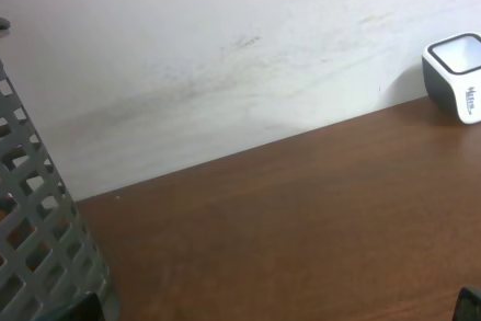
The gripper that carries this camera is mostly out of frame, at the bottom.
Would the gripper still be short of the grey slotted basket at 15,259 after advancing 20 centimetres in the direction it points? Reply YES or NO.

NO.

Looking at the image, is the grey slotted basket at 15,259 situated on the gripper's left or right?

Left, that's it.

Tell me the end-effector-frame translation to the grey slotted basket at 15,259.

Move 19.5 centimetres left, 9.1 centimetres down and 13.7 centimetres forward.

